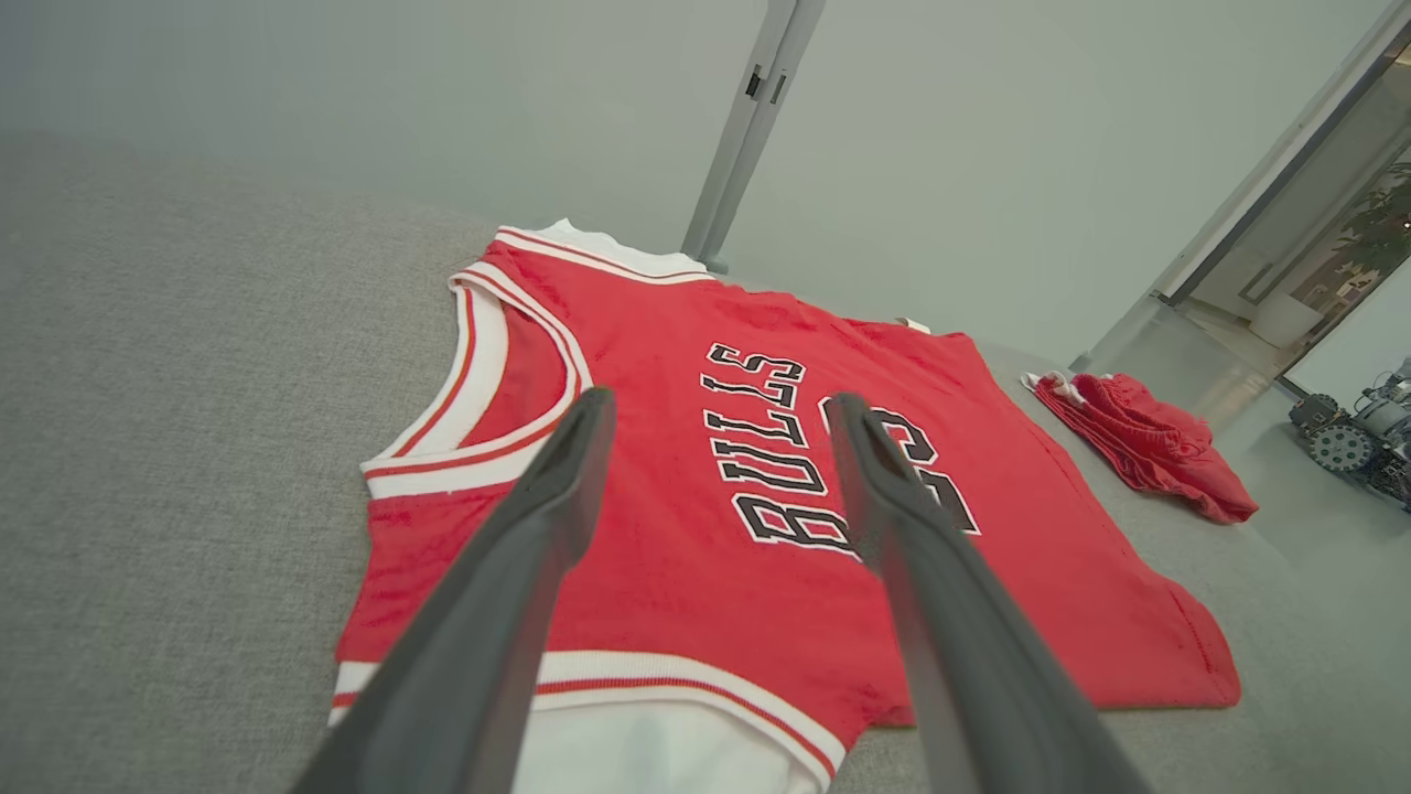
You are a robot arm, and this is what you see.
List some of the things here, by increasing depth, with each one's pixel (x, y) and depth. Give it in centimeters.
red basketball jersey: [720, 572]; 21.0 cm
folded red cloth: [1151, 443]; 41.5 cm

